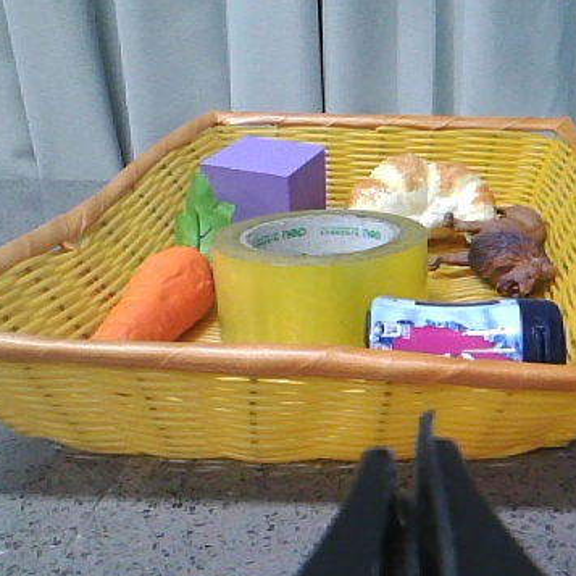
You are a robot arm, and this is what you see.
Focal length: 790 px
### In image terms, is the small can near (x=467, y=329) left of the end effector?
No.

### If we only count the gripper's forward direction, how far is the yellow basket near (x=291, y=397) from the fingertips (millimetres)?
Roughly 140 millimetres.

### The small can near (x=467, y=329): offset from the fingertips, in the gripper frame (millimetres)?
Using the gripper's own axes, the move from the fingertips to the small can near (x=467, y=329) is 23 millimetres right, 53 millimetres down and 188 millimetres forward.

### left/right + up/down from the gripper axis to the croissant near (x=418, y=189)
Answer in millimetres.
The sideways and vertical offset from the gripper's axis to the croissant near (x=418, y=189) is 8 millimetres right and 48 millimetres down.

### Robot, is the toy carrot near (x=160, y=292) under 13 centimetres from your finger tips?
No.

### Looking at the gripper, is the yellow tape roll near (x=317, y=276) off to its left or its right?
Easy: left.

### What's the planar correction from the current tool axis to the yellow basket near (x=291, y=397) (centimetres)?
To center the yellow basket near (x=291, y=397) on the tool axis, the gripper moves 4.0 centimetres left and 5.7 centimetres down.

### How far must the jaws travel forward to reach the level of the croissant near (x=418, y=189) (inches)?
That'd be 15.9 inches.

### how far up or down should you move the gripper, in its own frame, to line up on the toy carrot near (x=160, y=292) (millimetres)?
The up/down offset of the toy carrot near (x=160, y=292) from the tool axis, in the gripper's frame, is 66 millimetres down.

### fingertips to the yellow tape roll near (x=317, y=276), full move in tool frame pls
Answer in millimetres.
The gripper should go 41 millimetres left, 50 millimetres down and 240 millimetres forward.

